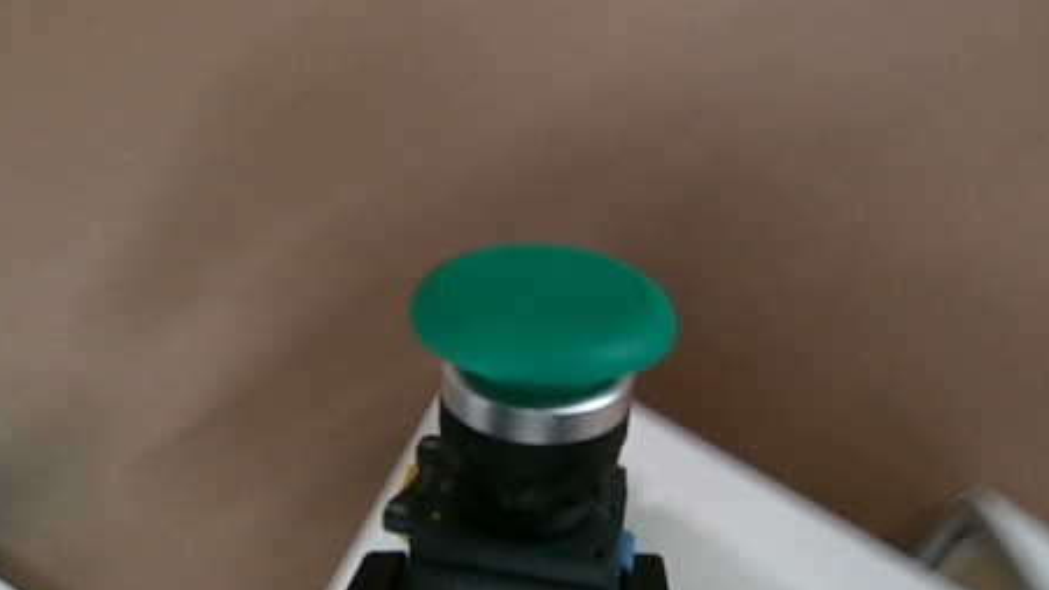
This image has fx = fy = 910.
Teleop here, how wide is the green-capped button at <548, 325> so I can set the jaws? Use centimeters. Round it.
4
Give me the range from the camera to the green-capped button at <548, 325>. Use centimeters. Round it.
13
